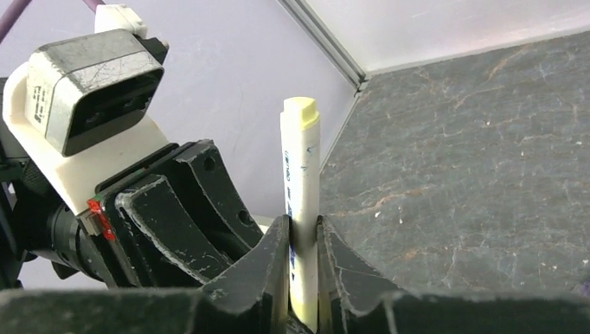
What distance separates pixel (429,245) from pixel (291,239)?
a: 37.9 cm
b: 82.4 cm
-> a
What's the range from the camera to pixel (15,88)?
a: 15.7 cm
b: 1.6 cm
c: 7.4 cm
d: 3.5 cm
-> a
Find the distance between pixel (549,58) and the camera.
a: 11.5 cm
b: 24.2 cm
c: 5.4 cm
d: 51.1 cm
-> d
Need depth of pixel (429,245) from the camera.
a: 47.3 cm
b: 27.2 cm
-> a
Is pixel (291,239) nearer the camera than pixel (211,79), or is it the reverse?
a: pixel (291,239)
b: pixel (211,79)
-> a
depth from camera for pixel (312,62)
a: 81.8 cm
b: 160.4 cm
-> a
